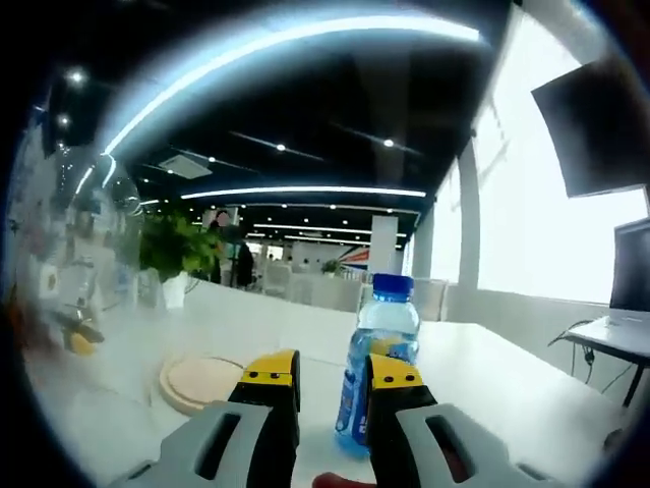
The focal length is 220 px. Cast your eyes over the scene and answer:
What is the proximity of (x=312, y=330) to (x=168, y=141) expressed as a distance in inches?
155.55

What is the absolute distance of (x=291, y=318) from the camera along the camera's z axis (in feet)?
2.606

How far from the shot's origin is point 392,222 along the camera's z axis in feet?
17.611

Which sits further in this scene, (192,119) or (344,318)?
(192,119)

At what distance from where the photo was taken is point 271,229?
4965 mm

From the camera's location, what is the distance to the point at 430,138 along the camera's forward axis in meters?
2.522

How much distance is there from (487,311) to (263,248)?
442.7 centimetres

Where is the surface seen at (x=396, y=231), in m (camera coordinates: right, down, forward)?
(1.815, -0.318, 5.318)

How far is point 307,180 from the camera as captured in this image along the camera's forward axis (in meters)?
4.071

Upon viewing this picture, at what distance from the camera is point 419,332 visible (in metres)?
0.708

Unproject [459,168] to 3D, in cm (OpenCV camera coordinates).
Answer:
(193.5, -111.5, 257.1)

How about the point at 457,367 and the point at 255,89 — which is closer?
the point at 457,367

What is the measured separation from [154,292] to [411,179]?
3.981 m

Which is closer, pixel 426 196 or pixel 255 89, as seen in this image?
pixel 255 89

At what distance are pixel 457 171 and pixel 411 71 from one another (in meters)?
1.687

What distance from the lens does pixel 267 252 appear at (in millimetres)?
4792

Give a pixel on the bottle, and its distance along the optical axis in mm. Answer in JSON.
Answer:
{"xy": [388, 321], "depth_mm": 170}

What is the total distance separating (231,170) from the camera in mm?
3773
